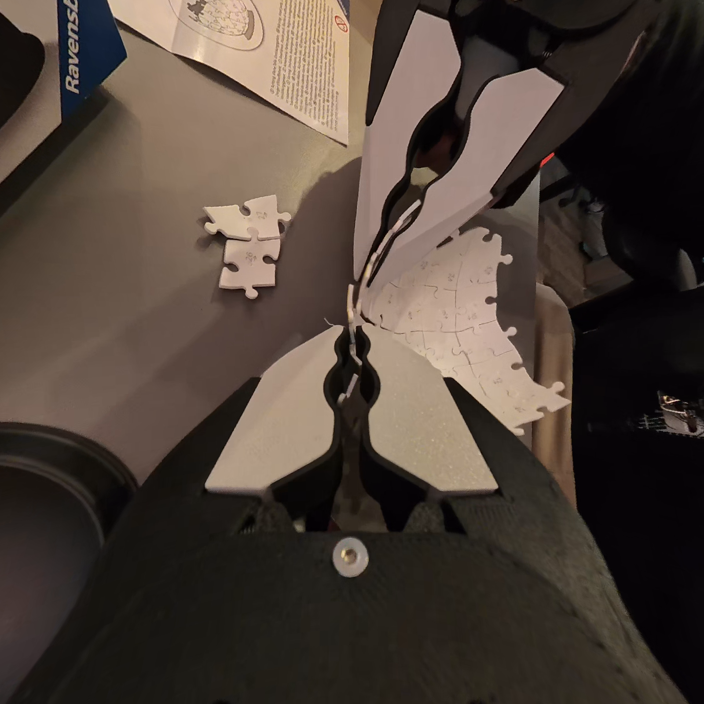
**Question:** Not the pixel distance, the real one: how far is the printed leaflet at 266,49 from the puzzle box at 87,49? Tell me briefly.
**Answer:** Roughly 11.1 cm in a straight line.

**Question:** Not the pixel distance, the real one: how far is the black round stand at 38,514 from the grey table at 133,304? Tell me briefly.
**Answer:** Roughly 7.5 cm in a straight line.

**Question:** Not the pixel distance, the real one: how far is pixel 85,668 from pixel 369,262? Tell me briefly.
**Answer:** Roughly 13.7 cm in a straight line.

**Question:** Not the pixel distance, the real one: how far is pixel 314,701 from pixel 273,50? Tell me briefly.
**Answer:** Roughly 27.6 cm in a straight line.

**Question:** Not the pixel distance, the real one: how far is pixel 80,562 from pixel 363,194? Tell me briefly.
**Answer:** Roughly 16.7 cm in a straight line.

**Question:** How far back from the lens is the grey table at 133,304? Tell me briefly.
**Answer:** Roughly 12.1 cm from the viewpoint.

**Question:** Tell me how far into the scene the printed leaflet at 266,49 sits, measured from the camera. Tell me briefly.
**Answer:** Roughly 18.0 cm from the viewpoint.

